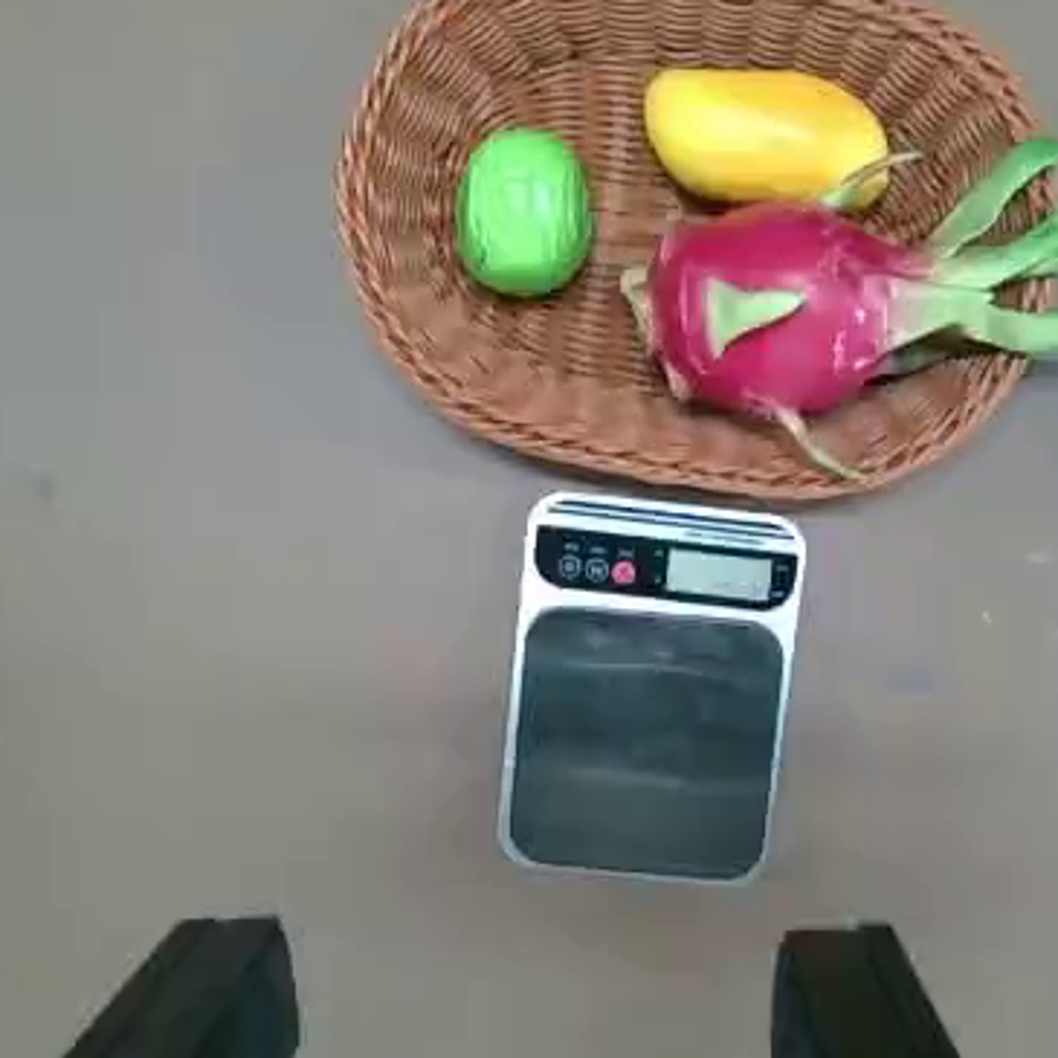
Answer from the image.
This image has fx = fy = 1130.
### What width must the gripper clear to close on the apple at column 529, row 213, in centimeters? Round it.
About 6 cm

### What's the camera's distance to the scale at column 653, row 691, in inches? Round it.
About 24 in

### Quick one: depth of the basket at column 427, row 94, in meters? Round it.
About 0.55 m

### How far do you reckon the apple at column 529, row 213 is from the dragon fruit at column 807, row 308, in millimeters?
About 140 mm

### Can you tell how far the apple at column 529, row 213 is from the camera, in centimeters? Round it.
About 52 cm

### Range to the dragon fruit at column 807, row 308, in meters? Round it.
About 0.48 m

